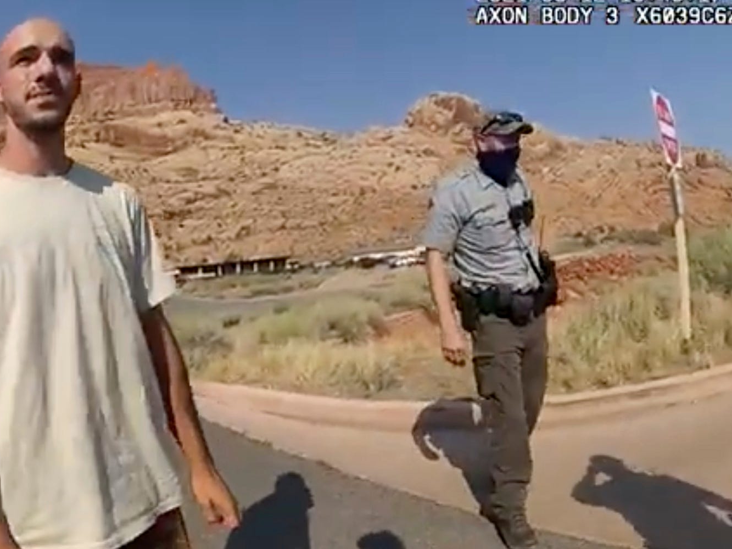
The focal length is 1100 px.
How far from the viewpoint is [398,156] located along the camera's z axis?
2.57m

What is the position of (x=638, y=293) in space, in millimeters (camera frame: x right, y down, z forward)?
(689, 48, 2794)

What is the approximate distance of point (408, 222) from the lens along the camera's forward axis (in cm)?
266

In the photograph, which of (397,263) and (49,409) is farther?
(397,263)

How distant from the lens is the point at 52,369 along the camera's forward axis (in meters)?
1.41

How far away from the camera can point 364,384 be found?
2.75 m

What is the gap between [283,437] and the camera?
266cm

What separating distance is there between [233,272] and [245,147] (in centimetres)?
29

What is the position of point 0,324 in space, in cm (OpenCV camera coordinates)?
(-46, 6, 137)

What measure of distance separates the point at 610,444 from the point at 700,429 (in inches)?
9.1

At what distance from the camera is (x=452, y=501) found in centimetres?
274

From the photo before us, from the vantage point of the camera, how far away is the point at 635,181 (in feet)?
8.88

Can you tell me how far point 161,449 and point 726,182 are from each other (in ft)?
5.71

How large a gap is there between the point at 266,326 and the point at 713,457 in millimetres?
1149

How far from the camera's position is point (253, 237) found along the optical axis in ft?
8.58

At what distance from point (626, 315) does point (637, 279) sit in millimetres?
98

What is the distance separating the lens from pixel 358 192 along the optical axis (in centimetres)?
264

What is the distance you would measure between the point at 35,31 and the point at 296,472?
1438mm

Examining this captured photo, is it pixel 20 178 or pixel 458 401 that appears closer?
pixel 20 178

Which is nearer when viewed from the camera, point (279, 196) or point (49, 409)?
point (49, 409)

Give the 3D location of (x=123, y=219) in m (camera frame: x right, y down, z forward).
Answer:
(-0.33, -0.07, 1.48)
